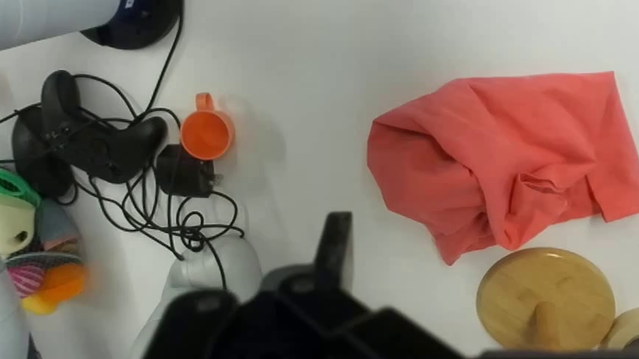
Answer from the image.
Can the hand, opened 0.045 m, get around the orange cup? (Y/N)

N

I'm curious how wide the orange garment is. Report lengths in meters.

About 0.175 m

i need the depth for the orange garment
Report lengths in meters.

About 0.516 m

Depth of the orange cup from the viewer (meters)?

About 0.647 m

